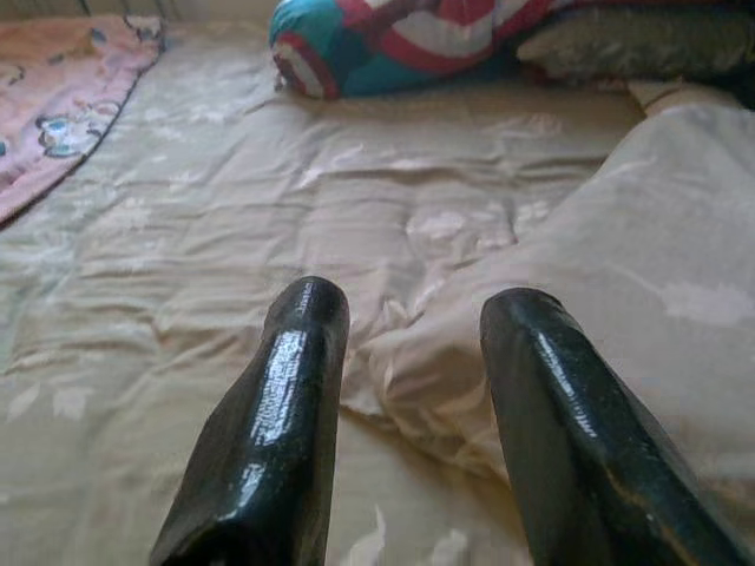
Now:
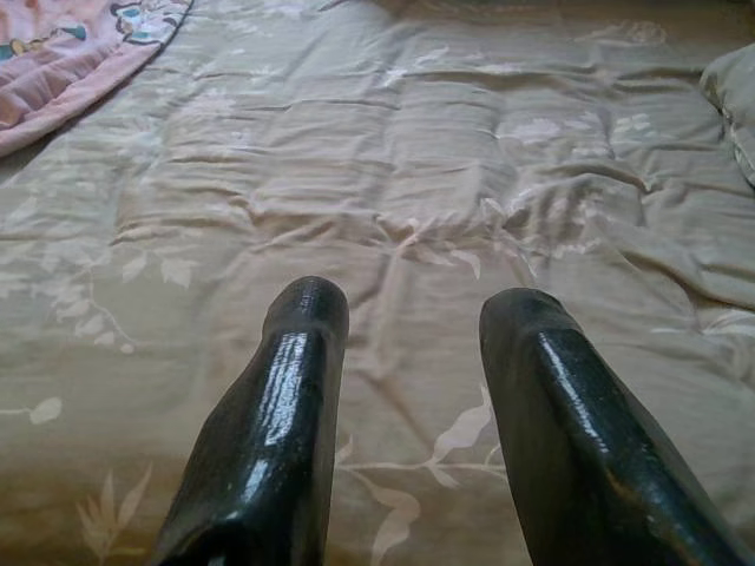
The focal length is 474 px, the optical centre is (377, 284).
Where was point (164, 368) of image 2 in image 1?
[42, 518]
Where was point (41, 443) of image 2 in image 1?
out of view
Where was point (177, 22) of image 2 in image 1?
[101, 133]
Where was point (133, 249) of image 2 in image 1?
[27, 379]
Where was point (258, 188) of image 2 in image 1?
[167, 301]
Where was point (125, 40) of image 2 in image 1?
[46, 154]
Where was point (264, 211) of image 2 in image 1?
[170, 327]
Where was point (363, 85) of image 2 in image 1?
[280, 187]
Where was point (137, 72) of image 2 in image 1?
[56, 185]
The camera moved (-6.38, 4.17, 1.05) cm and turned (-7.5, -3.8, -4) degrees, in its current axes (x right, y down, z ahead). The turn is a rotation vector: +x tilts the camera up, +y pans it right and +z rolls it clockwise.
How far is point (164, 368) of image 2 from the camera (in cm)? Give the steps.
Match in image 1: (42, 518)
Lens distortion: small
Without the rotation = (42, 518) rotated by (7.5, 3.8, 4) degrees = (90, 417)
Parallax in x = 90 - 164 = -74 px
Pixels from centre = 90 - 377 = -287 px
Depth = (focal length * move right - pixels from centre * move ahead) / parallax = (474 * (-6.38) - (-287) * 1.05) / (-74) = (-3024.12 - (-301.35)) / (-74) = -2722.77 / (-74) = 36.8 cm
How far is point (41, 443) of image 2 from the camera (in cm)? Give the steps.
Match in image 1: out of view, so can't triangulate
Estimated depth ~ 32.8 cm
